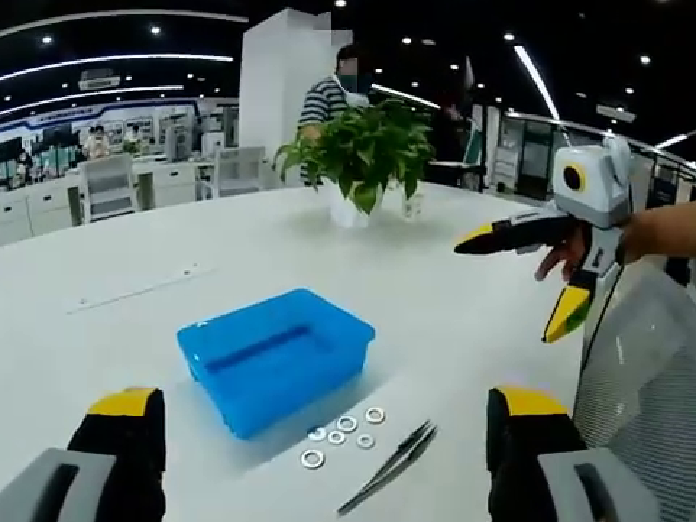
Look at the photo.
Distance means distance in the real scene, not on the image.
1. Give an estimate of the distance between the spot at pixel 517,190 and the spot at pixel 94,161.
6.45 m.
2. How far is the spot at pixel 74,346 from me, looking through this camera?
0.26 m.
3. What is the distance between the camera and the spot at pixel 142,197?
2.16 m.
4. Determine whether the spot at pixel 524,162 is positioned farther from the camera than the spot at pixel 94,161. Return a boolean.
True
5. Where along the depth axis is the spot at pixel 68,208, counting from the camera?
1.55 m.
